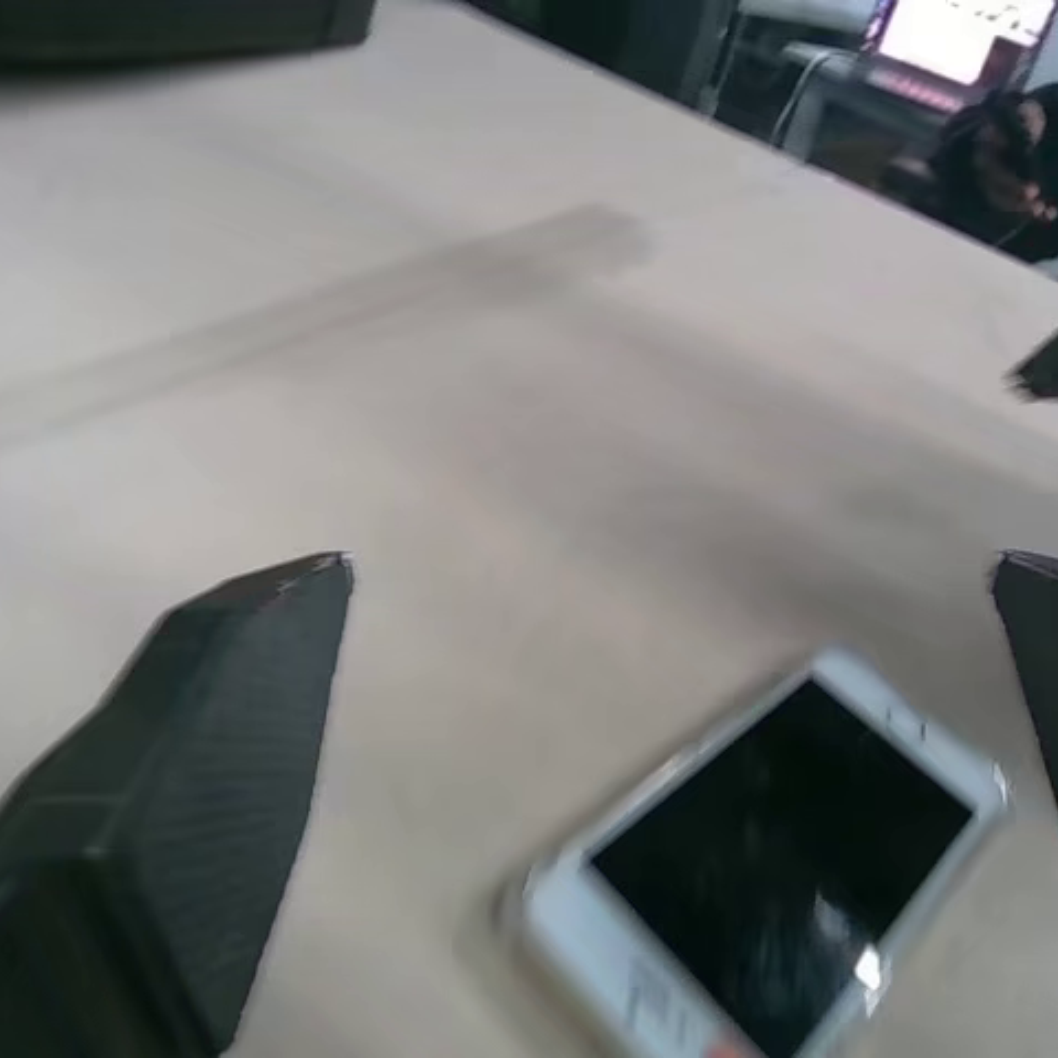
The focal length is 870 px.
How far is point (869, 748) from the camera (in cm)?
20.8
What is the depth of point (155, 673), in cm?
6.7
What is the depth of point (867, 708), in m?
0.218
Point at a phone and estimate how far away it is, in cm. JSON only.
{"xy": [772, 871], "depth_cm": 17.5}
